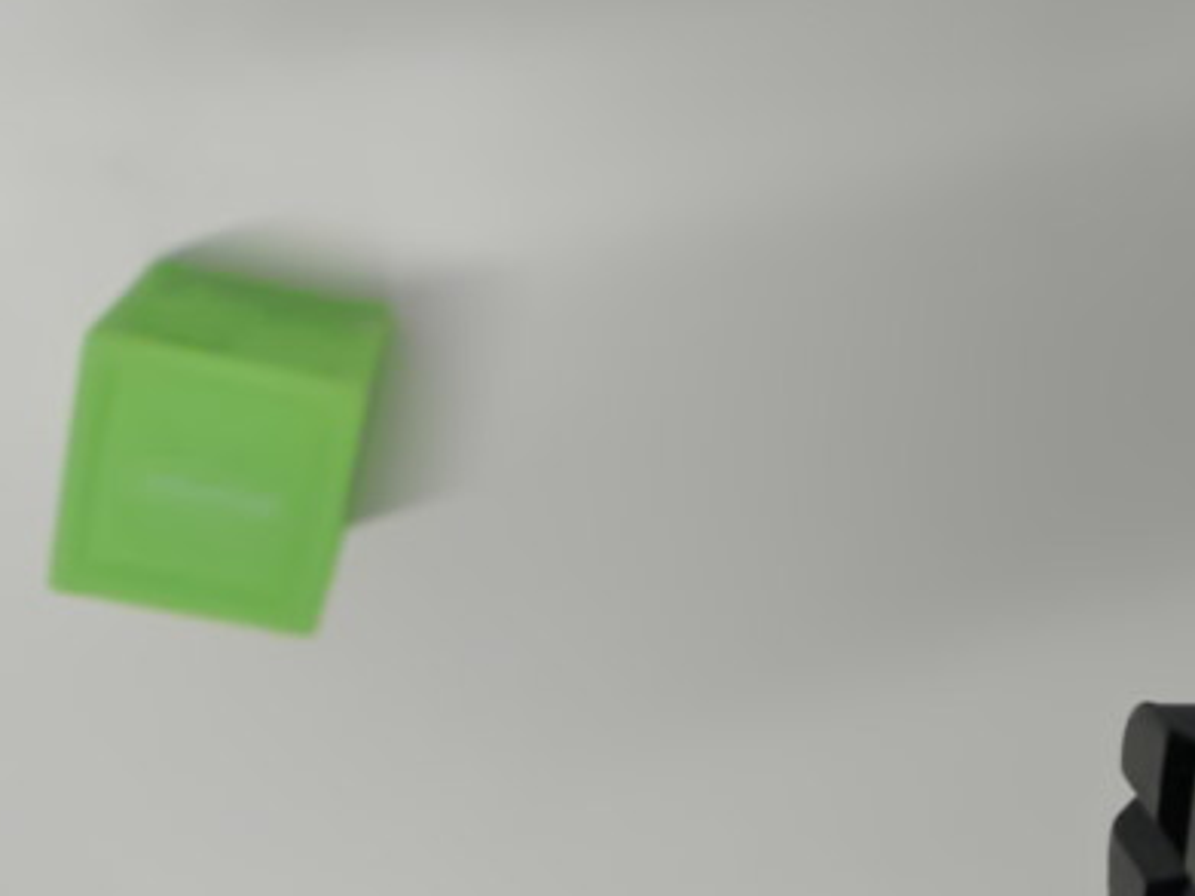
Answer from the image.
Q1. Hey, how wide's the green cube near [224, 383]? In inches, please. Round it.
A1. 2 inches, roughly.

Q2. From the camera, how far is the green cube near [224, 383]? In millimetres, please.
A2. 286 millimetres from the camera.

